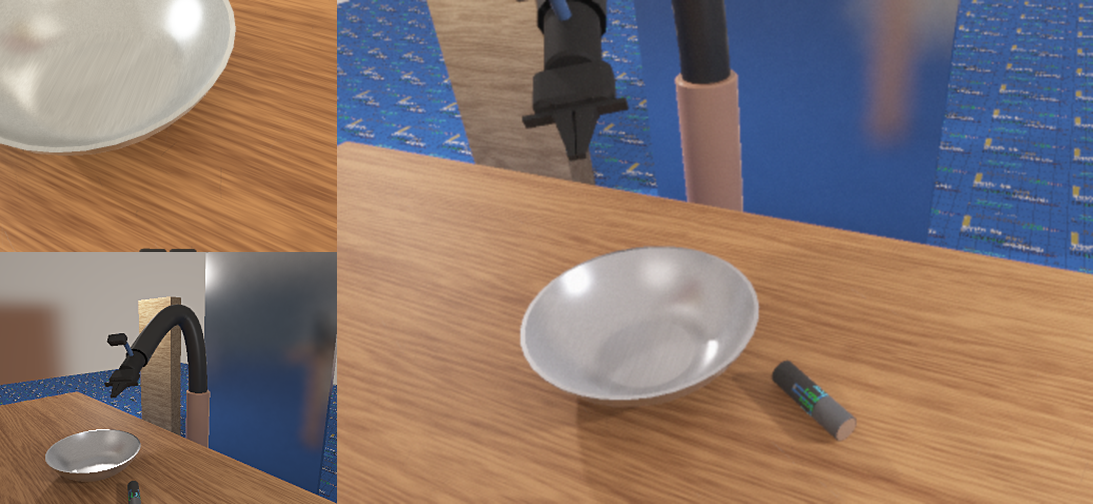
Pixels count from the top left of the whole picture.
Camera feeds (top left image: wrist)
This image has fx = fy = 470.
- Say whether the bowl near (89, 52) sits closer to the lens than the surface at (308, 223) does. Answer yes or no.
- no
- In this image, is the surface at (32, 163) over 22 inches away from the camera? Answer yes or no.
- no
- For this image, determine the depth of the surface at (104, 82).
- about 0.302 metres
